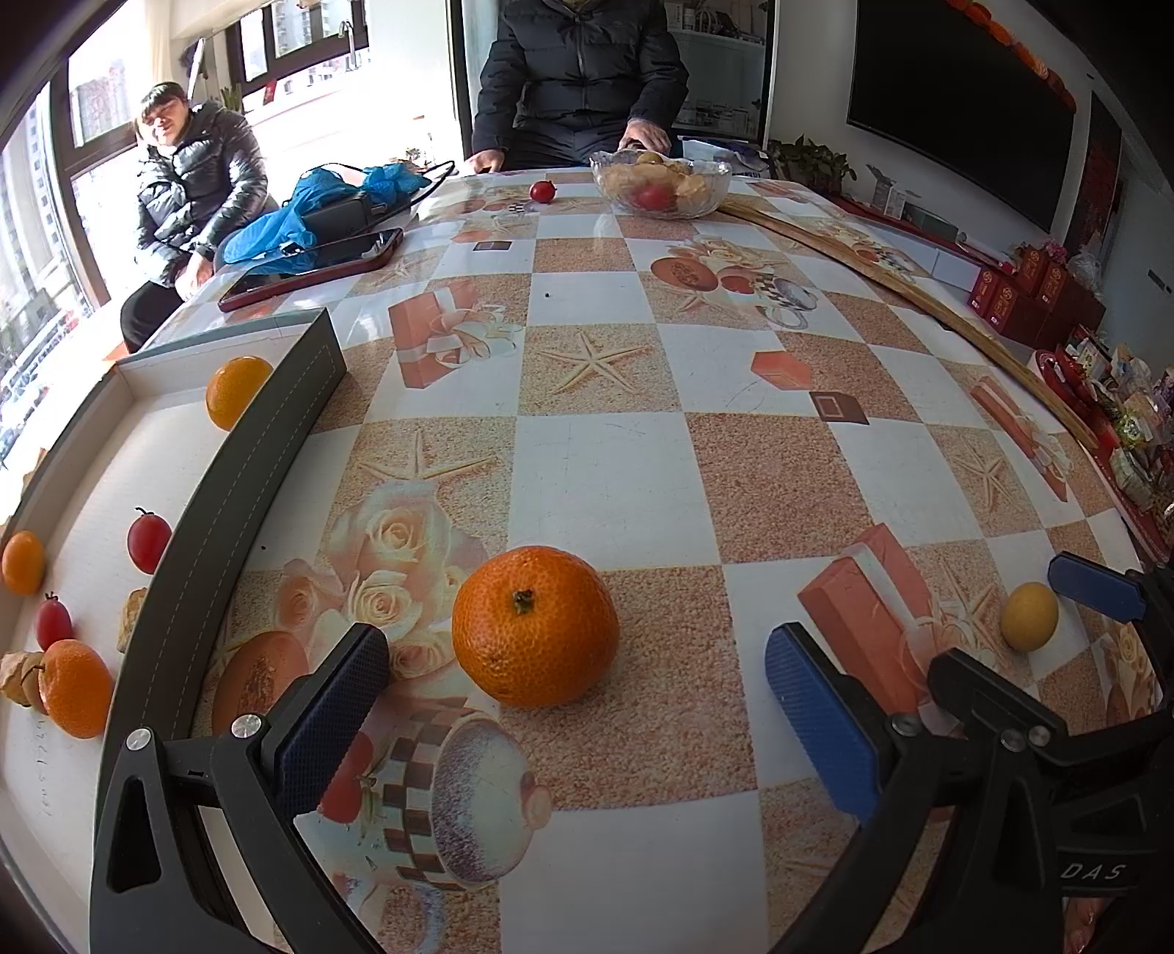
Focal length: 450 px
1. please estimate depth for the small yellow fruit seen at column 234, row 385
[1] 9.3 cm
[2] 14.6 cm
[2]
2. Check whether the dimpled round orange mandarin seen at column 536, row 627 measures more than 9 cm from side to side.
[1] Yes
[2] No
[2]
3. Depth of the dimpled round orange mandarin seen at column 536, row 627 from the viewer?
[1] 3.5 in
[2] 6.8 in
[1]
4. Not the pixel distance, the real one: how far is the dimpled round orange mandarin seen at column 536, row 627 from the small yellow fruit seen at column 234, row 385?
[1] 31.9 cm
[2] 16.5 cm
[2]
